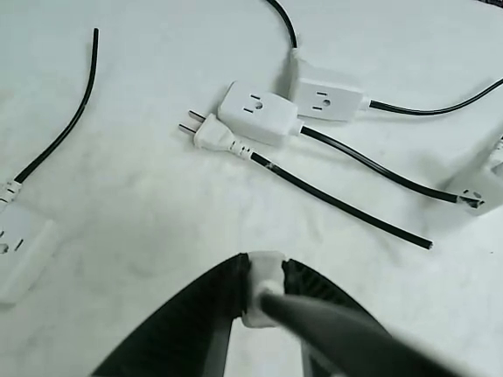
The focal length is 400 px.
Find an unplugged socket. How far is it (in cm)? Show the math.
Pixel: (255, 113)
Edge pixels: (222, 102), (299, 130)
Size in pixels = √((299 − 222)² + (130 − 102)²) = 82 px
Real size ≈ 5.4 cm
Depth = focal length × real size ÷ size in pixels = 400 × 5.4 ÷ 82 = 26.3 cm
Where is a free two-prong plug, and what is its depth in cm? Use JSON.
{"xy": [210, 131], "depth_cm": 26.0}
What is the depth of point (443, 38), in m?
0.340
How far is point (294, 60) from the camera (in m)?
0.289
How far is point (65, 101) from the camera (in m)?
0.279
